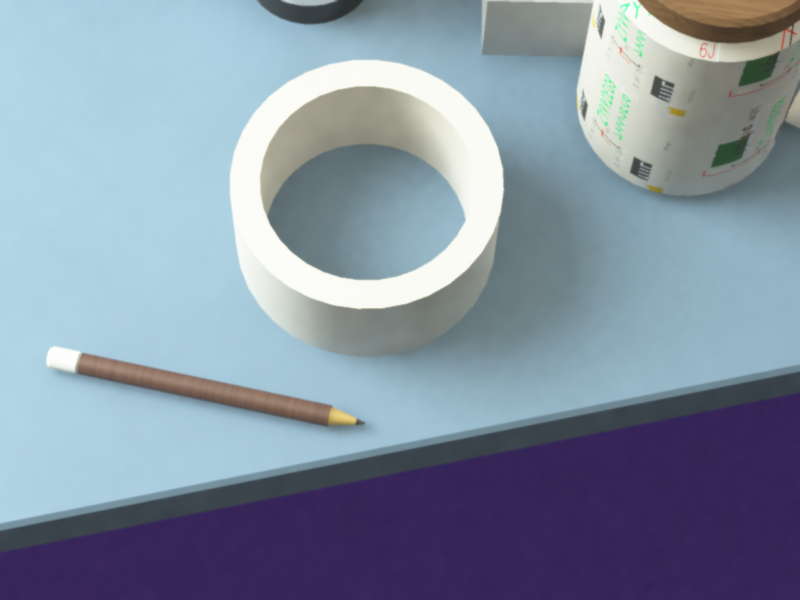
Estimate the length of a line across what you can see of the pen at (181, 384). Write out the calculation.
Real size: about 11.7 cm
Edges: (48, 356), (364, 423)
Size in the image = sqrt((364 - 48)^2 + (423 - 356)^2) = 323 px
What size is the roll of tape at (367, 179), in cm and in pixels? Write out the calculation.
Real size: about 10.7 cm
Edges: (367, 61), (367, 356)
Size in the image = 356 - 61 = 295 px
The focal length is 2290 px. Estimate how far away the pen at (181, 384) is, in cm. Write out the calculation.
Depth = focal length * real size / size in the image = 2290 * 11.7 / 323 = 83.0 cm
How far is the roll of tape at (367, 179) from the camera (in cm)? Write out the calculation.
Depth = focal length * real size / size in the image = 2290 * 10.7 / 295 = 83.1 cm
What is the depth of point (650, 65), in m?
0.775
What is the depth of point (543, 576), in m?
1.514
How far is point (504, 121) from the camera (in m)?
0.873
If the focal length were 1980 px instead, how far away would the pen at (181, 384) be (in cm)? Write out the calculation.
Depth = focal length * real size / size in the image = 1980 * 11.7 / 323 = 71.7 cm
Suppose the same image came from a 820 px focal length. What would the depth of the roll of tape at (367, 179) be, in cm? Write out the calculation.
Depth = focal length * real size / size in the image = 820 * 10.7 / 295 = 29.7 cm
